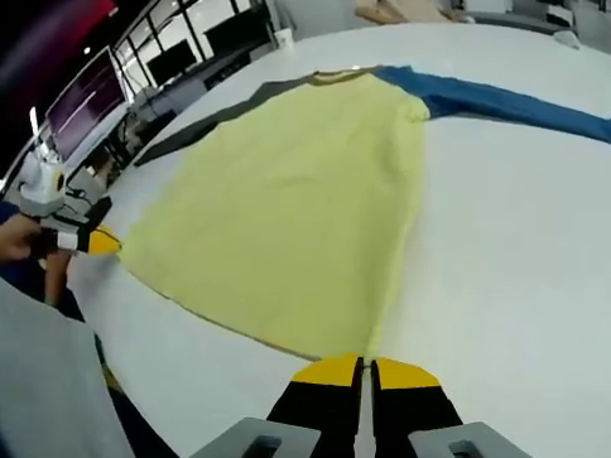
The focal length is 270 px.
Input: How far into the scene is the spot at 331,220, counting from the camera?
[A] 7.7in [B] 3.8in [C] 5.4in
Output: A
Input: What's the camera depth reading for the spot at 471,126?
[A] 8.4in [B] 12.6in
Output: A
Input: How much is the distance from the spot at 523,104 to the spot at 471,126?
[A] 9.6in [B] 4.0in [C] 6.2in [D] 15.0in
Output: B
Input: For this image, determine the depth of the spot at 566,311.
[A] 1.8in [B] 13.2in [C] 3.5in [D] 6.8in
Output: C
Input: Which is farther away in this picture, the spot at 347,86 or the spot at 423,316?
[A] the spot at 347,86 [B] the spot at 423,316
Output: A
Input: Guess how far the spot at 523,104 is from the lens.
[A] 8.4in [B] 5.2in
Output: A
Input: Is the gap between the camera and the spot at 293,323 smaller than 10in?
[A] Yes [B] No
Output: A
